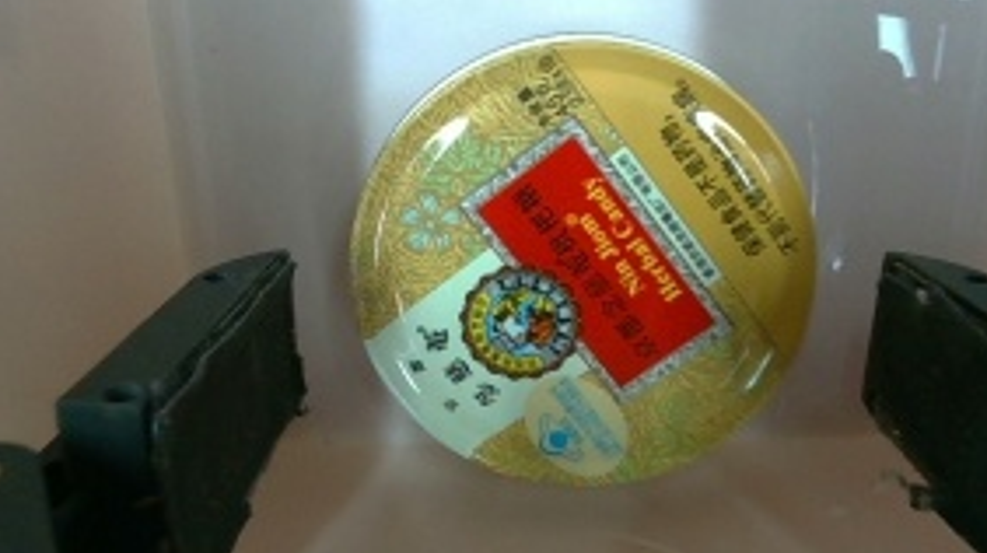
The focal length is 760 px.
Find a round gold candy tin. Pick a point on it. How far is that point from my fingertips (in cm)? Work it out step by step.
Where the fingertips would meet: at (573, 288), depth ~ 11.2 cm
Round gold candy tin: at (582, 243), depth ~ 11.1 cm
Ahead = object depth - fingertip depth = 11.1 - 11.2 = -0.1 cm
Right of the fingertips ~ 0.1 cm
Down from the fingertips ~ -0.7 cm
Total distance = sqrt(ahead**2 + right**2 + down**2) = sqrt((-0.1)**2 + 0.1**2 + (-0.7)**2) = 0.7 cm
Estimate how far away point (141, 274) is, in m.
0.14
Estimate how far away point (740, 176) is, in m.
0.11
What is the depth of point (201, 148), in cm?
13.5
